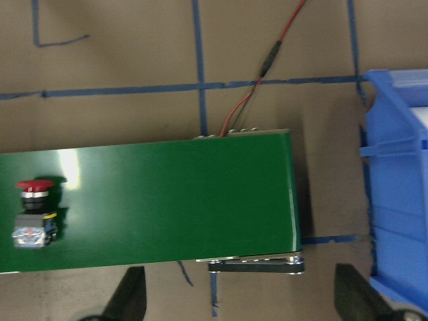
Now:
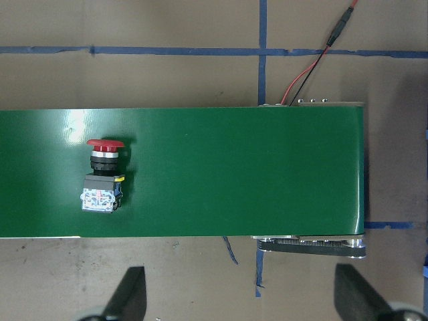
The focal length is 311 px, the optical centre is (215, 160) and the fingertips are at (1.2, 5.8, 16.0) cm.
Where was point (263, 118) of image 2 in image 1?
[194, 150]
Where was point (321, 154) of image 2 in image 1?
[253, 179]
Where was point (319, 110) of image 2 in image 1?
[249, 138]
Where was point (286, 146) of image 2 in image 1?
[219, 174]
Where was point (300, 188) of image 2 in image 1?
[236, 212]
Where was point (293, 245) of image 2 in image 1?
[240, 264]
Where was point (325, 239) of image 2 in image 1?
[265, 257]
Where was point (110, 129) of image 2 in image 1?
[42, 170]
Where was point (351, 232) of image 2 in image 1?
[288, 250]
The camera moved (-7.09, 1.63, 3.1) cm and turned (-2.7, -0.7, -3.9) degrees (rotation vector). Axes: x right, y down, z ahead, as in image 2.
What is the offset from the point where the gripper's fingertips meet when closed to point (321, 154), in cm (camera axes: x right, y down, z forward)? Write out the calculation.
In image 1: (253, 179)
Lens distortion: small
With the camera's turn undone = (253, 179) rotated by (2.7, 0.7, 3.9) degrees = (256, 167)
Disparity in x = 256 - 321 = -65 px
Pixels from centre = 256 - 215 = 41 px
Depth = (focal length * move right - pixels from centre * move ahead) / disparity = (311 * (-7.09) - 41 * 3.1) / (-65) = (-2204.99 - 127.1) / (-65) = -2332.09 / (-65) = 35.9 cm
Right of the camera = (x - centre x) * depth / focal length = (321 - 215) * 35.9 / 311 = 12.2 cm
Down from the camera = (y - centre y) * depth / focal length = (154 - 160) * 35.9 / 311 = -0.7 cm
Offset = (right, down, depth) - fingertips = (12.2, -0.7, 35.9) - (1.2, 5.8, 16.0) = (11.0, -6.5, 19.9) cm
Between the fingers? no
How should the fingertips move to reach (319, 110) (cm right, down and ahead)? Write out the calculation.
In image 1: (249, 138)
Lens distortion: small
With the camera's turn undone = (249, 138) rotated by (2.7, 0.7, 3.9) degrees = (255, 126)
Disparity in x = 255 - 319 = -64 px
Pixels from centre = 255 - 215 = 40 px
Depth = (focal length * move right - pixels from centre * move ahead) / disparity = (311 * (-7.09) - 40 * 3.1) / (-64) = (-2204.99 - 124) / (-64) = -2328.99 / (-64) = 36.4 cm
Right of the camera = (x - centre x) * depth / focal length = (319 - 215) * 36.4 / 311 = 12.2 cm
Down from the camera = (y - centre y) * depth / focal length = (110 - 160) * 36.4 / 311 = -5.9 cm
Offset = (right, down, depth) - fingertips = (12.2, -5.9, 36.4) - (1.2, 5.8, 16.0) = (11.0, -11.7, 20.4) cm
Between the fingers? no
